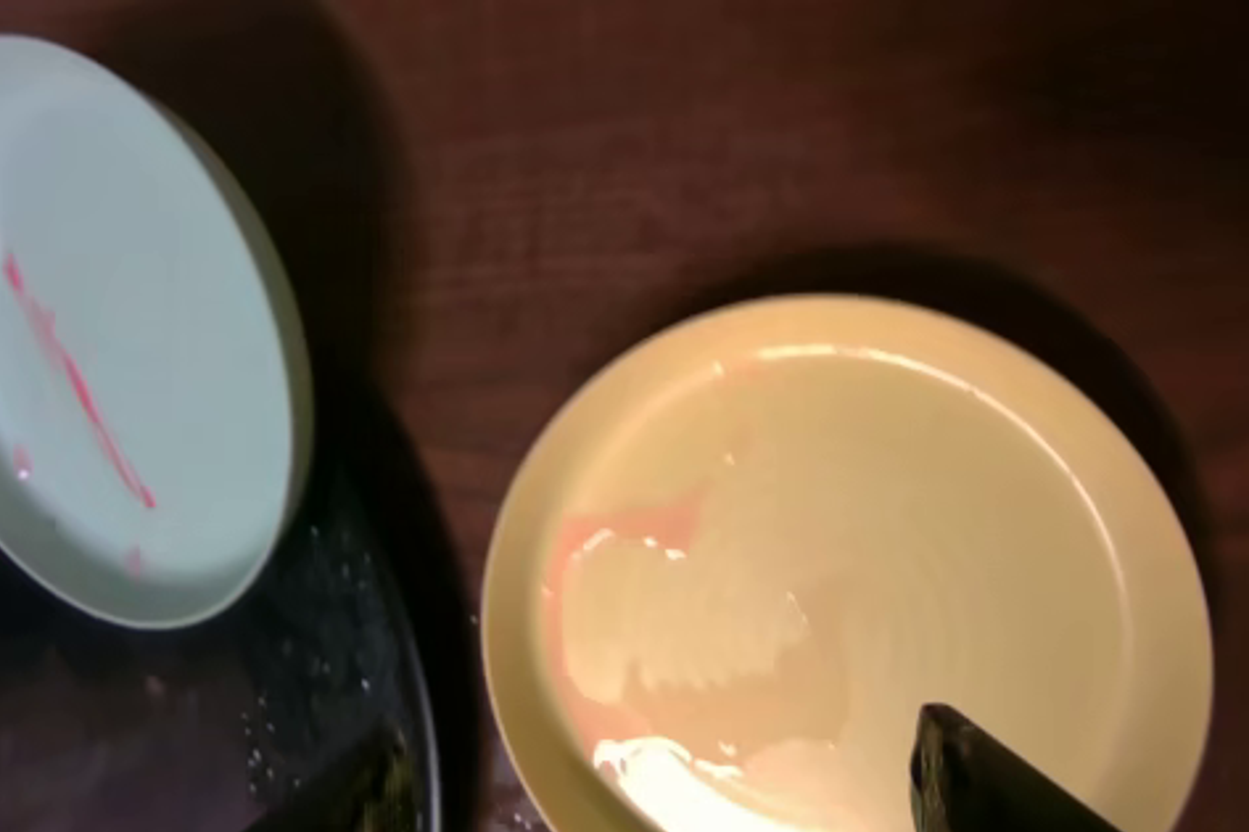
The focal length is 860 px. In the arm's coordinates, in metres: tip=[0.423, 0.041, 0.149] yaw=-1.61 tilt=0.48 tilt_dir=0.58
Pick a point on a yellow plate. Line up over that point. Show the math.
Yellow plate: at (838, 529)
Going straight down, the gripper lands at: (797, 576)
Offset right in the image ≈ 0.010 m
Offset up in the image ≈ 0.013 m
Image right, in the arm's axes = (cos(yaw), sin(yaw)) = (cos(-1.61), sin(-1.61)) = (-0.039, -0.999)
Image up, in the arm's axes = (-sin(yaw), cos(yaw)) = (0.999, -0.039)
Move = offset right * image right + offset up * image up = 0.010 * (-0.039, -0.999) + 0.013 * (0.999, -0.039) = (0.013, -0.010) m
Goal = tip + move = (0.423, 0.041) + (0.013, -0.010) = (0.436, 0.031) m
Length of the move = sqrt(0.013^2 + (-0.010)^2) = 0.016 m
Lined up to begin with (within 0.02 m)? 0.016 < 0.02, so yes
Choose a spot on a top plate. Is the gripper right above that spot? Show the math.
Top plate: at (93, 326)
Going straight down, the gripper lands at: (797, 576)
Offset right in the image ≈ -0.234 m
Offset up in the image ≈ 0.076 m
Image right, in the arm's axes = (cos(yaw), sin(yaw)) = (cos(-1.61), sin(-1.61)) = (-0.039, -0.999)
Image up, in the arm's axes = (-sin(yaw), cos(yaw)) = (0.999, -0.039)
Move = offset right * image right + offset up * image up = -0.234 * (-0.039, -0.999) + 0.076 * (0.999, -0.039) = (0.085, 0.231) m
Goal = tip + move = (0.423, 0.041) + (0.085, 0.231) = (0.508, 0.272) m
Length of the move = sqrt(0.085^2 + 0.231^2) = 0.246 m
Lined up (within 0.02 m)? 0.246 >= 0.02, so no
